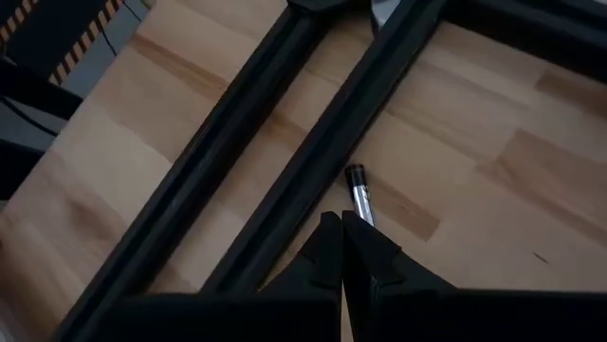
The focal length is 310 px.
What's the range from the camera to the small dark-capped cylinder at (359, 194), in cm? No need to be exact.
Maybe 15 centimetres.
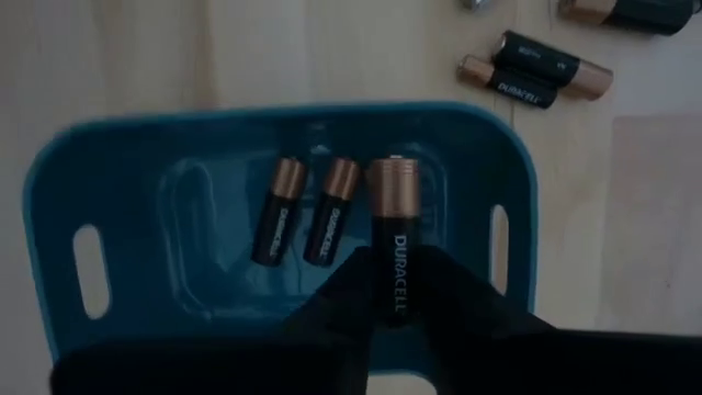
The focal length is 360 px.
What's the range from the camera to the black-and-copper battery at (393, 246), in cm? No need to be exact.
Maybe 9 centimetres.
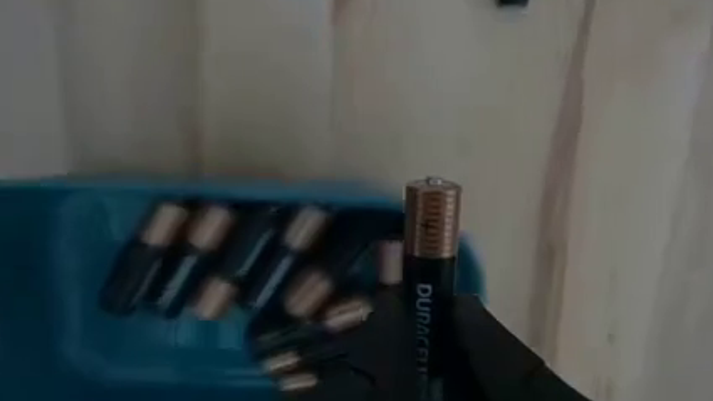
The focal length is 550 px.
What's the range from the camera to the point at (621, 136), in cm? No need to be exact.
Maybe 21 centimetres.
